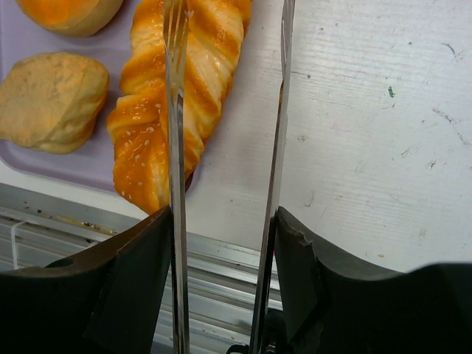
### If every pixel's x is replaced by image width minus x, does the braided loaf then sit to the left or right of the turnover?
Left.

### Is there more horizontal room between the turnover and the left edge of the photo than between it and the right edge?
No.

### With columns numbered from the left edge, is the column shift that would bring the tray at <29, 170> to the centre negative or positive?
Positive.

